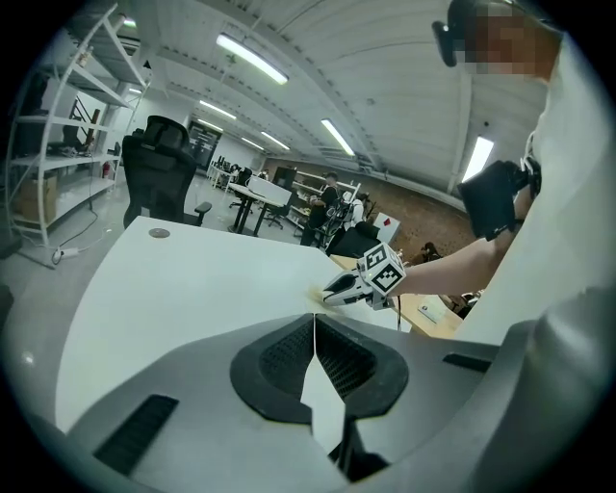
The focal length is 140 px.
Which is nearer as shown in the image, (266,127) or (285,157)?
(266,127)

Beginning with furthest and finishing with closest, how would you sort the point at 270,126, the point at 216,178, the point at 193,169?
the point at 216,178
the point at 270,126
the point at 193,169

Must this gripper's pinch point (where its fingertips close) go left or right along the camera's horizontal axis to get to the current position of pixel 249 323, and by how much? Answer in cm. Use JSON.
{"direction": "left", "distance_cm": 11.5}

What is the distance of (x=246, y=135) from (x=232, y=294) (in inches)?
253.67

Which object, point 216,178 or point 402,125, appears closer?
point 402,125

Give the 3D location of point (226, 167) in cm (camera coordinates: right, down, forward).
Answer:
(-326.8, -295.6, 477.1)

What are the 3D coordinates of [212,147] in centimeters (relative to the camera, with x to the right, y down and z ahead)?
(-397.5, -384.5, 453.7)

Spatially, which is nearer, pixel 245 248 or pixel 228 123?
pixel 245 248

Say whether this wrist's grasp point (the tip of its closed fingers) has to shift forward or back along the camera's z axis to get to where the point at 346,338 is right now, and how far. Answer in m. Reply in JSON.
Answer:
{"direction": "back", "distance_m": 0.038}

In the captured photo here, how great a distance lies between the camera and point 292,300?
1.091 ft

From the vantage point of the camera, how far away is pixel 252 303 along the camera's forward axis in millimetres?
267

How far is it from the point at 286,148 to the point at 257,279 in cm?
567.0

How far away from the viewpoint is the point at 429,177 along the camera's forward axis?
106.04 inches

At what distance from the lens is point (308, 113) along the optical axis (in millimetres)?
2668

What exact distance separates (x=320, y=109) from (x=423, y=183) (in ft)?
10.025

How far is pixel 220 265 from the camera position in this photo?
1.052ft

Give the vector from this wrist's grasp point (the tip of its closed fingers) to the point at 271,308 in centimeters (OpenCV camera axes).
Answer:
(-9.0, 8.1, 17.0)

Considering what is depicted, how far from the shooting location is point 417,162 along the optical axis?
2.511 m

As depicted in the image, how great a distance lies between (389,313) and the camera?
481 mm

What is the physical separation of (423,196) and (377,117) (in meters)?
2.227

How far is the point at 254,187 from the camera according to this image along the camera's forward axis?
2125 mm

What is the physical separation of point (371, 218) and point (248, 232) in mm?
3037

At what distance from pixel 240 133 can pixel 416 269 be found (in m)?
6.677

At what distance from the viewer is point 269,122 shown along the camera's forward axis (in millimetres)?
3682

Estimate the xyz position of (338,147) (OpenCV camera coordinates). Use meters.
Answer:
(0.773, -2.773, 3.730)

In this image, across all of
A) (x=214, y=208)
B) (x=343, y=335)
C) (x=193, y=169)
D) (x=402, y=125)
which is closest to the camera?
(x=343, y=335)

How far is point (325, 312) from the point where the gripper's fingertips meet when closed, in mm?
263
